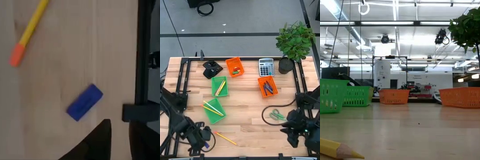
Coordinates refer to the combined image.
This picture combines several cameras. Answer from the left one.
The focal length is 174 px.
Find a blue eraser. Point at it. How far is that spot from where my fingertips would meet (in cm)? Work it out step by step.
Where the fingertips would meet: pixel (122, 128), depth ≈ 11.0 cm
Blue eraser: pixel (84, 101), depth ≈ 22.5 cm
Ahead = object depth − fingertip depth = 22.5 − 11.0 = 11.5 cm
Right of the fingertips ≈ -3.8 cm
Down from the fingertips ≈ -1.4 cm
Total distance = √(ahead² + right² + down²) = √(11.5² + (-3.8)² + (-1.4)²) = 12.2 cm
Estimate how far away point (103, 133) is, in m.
0.081
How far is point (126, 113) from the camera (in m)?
0.246
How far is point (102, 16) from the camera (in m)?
0.219
